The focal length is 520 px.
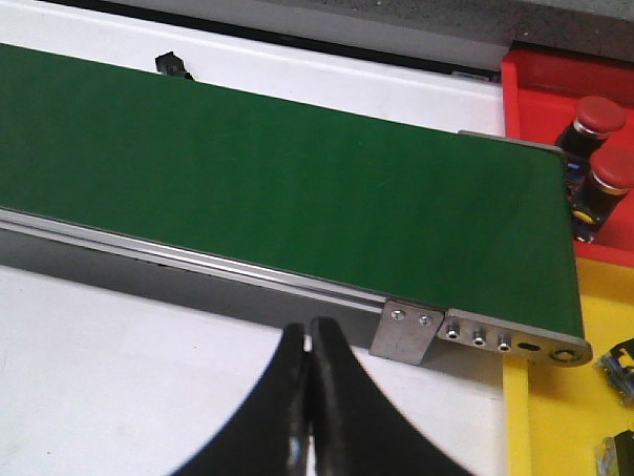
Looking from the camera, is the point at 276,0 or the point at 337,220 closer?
the point at 337,220

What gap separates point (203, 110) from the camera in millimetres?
374

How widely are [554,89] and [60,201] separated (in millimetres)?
464

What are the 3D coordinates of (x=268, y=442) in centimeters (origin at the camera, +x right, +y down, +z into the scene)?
(-0.7, 2.7, 7.0)

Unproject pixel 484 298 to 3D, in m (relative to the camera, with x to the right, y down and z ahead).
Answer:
(0.095, 0.034, 0.297)

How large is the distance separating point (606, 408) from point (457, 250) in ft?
0.457

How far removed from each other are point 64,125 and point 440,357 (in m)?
0.301

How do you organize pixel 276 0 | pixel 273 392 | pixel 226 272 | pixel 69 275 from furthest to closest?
1. pixel 276 0
2. pixel 69 275
3. pixel 226 272
4. pixel 273 392

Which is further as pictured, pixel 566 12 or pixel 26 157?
pixel 566 12

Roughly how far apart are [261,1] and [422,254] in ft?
1.126

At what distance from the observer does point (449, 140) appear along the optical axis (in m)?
0.375

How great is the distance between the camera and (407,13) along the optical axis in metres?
0.484

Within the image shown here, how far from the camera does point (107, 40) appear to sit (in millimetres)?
539

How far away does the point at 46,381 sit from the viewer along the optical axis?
12.64 inches

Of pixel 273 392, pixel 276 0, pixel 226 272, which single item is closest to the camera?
pixel 273 392

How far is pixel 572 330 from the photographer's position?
28.8 centimetres

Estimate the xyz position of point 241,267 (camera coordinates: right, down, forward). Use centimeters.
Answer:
(-4.4, 1.7, 30.1)

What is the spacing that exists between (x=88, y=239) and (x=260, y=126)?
139 mm

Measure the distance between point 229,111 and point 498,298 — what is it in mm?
223

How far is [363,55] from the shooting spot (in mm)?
549

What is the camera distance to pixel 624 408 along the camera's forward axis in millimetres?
335

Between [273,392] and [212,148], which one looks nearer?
[273,392]

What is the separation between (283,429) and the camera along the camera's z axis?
74mm
